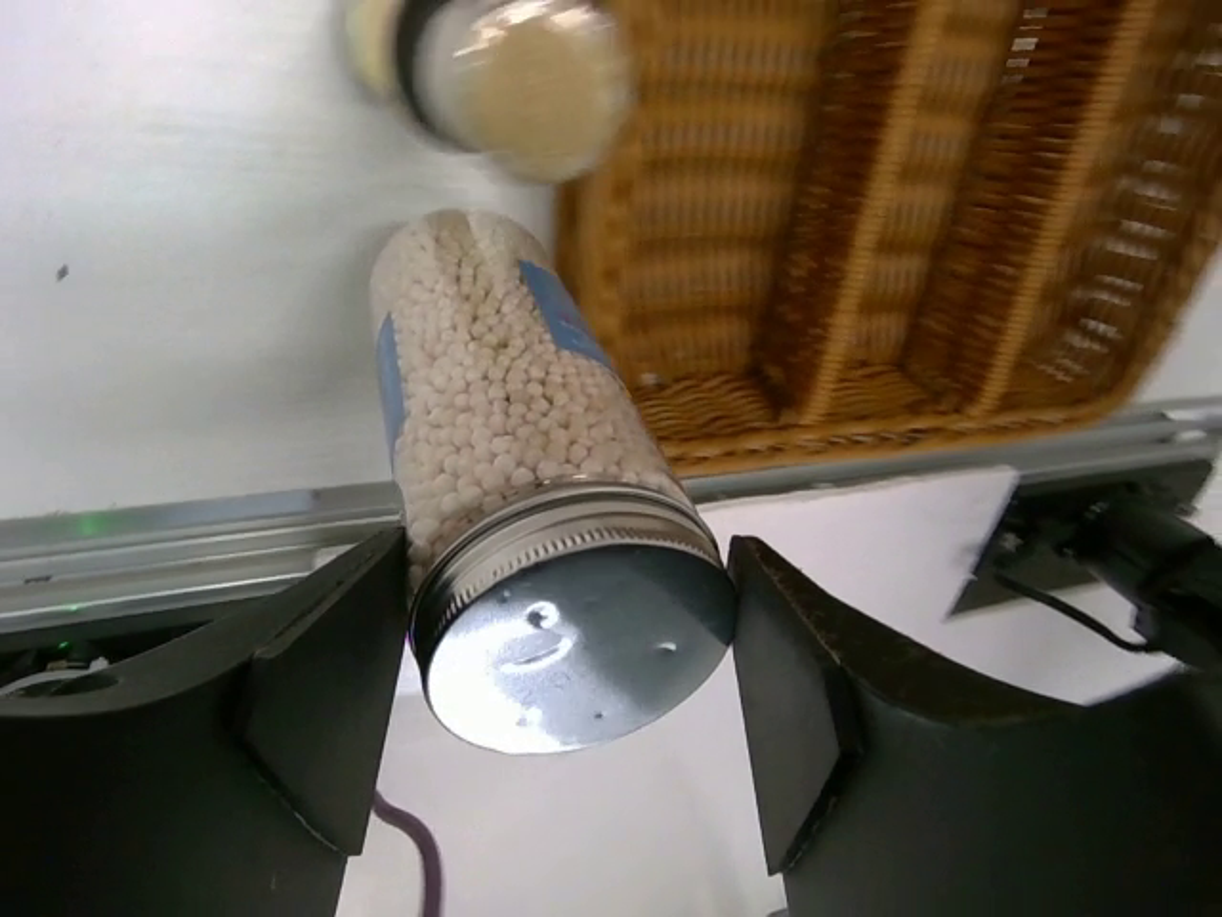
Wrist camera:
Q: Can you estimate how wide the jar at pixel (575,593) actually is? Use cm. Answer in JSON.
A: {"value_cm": 5.3}
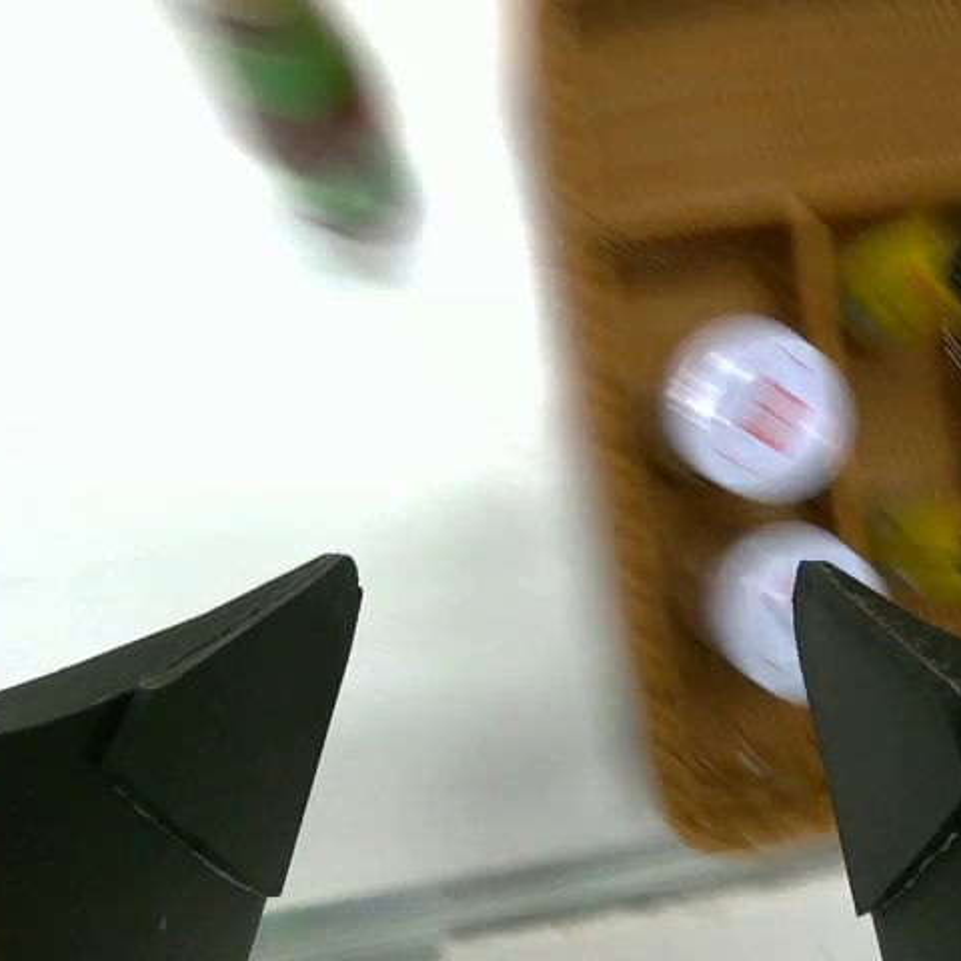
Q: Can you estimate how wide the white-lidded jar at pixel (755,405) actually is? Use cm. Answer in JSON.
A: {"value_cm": 7.3}
